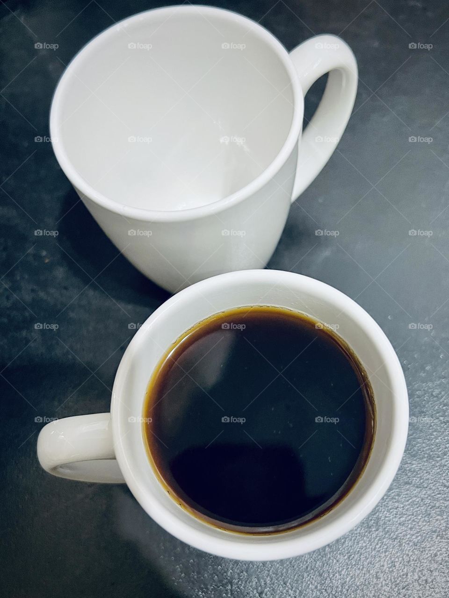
gripper opening for the mug rim seen at 288,537	82 mm
grip width for the white mug with coffee seen at 139,365	83 mm
the black coffee seen at 258,420 grip opening	75 mm
depth at the white mug with coffee seen at 139,365	267 mm
